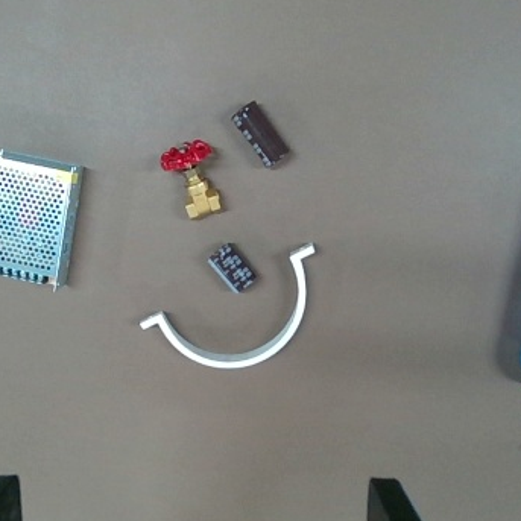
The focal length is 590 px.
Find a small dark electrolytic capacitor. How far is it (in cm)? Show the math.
Position in the image: (251, 120)
Edge pixels: (241, 108), (280, 161)
Size in pixels = sqrt((280 - 241)**2 + (161 - 108)**2) = 66 px
True size ~ 6.3 cm
Distance from the camera = focal length * true size / size in pixels = 590 * 6.3 / 66 = 56.3 cm
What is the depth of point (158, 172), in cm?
61.3
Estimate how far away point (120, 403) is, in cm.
66.8
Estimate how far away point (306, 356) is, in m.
0.645
